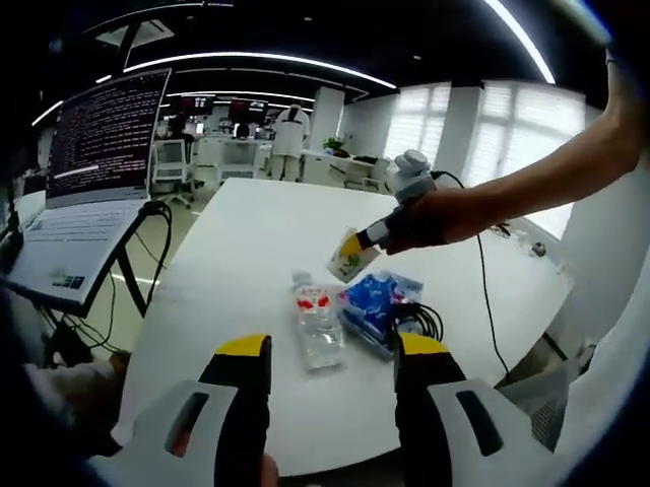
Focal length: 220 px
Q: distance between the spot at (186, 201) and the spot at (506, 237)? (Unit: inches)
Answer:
Approximately 135.3 inches.
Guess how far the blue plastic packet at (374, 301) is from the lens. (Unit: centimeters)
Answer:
Approximately 34.9 centimeters.
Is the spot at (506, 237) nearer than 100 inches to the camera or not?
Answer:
Yes.
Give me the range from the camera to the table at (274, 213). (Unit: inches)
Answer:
Approximately 27.8 inches.
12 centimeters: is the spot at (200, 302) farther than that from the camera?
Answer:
Yes.
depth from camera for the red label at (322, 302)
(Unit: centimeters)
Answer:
Approximately 29.6 centimeters.
